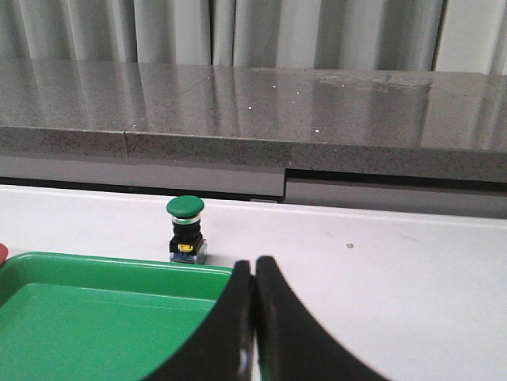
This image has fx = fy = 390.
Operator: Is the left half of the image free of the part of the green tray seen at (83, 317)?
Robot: no
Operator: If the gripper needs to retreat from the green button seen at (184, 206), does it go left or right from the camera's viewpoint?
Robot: right
